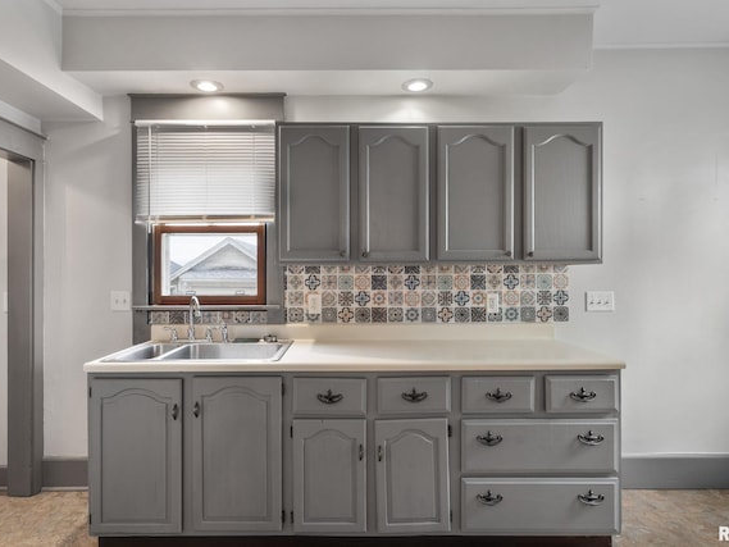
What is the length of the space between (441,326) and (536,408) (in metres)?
0.73

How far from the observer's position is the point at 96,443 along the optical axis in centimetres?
190

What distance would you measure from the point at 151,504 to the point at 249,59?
2062 millimetres

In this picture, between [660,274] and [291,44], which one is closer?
[291,44]

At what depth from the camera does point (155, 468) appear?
1909 mm

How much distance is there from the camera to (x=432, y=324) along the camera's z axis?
8.19ft

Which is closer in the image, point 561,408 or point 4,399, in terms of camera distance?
point 561,408

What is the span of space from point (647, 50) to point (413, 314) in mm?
2029

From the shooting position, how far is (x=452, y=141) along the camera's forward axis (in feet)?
7.12

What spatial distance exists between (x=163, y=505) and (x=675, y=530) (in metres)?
2.39

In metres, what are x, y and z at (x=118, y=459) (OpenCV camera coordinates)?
(-1.05, 0.79, 1.90)

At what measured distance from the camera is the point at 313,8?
209cm

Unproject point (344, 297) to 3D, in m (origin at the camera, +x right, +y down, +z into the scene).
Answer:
(-0.12, 0.14, 2.51)

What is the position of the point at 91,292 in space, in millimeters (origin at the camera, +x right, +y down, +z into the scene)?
(-1554, 109, 2539)

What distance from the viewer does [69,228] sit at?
254 centimetres

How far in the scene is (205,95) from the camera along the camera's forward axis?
2457 millimetres

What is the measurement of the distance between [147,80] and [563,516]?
2.83m

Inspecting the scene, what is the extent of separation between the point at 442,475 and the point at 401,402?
359 mm

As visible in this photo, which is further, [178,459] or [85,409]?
[85,409]

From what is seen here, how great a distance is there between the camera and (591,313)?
99.4 inches

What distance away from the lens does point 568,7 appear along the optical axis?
2083mm
